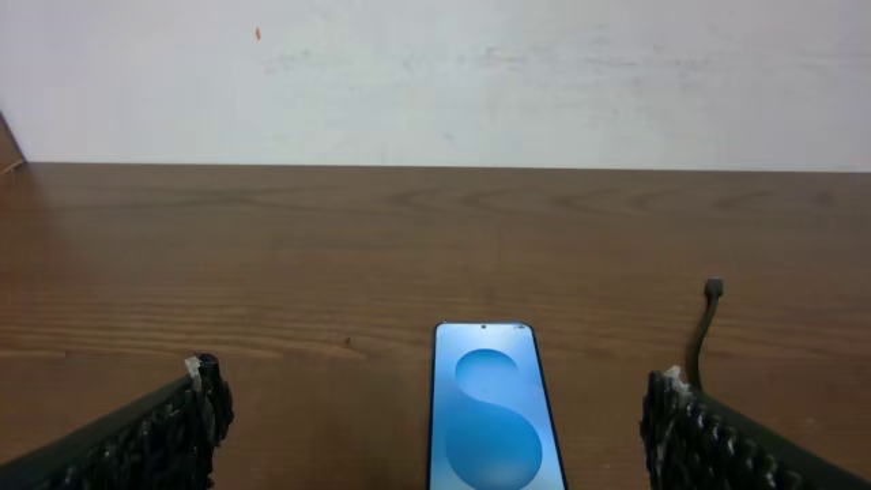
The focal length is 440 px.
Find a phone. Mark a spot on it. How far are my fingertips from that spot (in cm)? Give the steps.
Where the fingertips would meet: pixel (434, 401), depth ≈ 9.5 cm
Phone: pixel (494, 449), depth ≈ 25.0 cm
Forward = object depth − fingertip depth = 25.0 − 9.5 = 15.5 cm
Right of the fingertips ≈ 3.2 cm
Down from the fingertips ≈ 8.2 cm
Distance = √(forward² + right² + down²) = √(15.5² + 3.2² + 8.2²) = 17.8 cm
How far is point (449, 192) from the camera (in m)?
0.547
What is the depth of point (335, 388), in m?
0.295
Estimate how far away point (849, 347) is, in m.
0.335
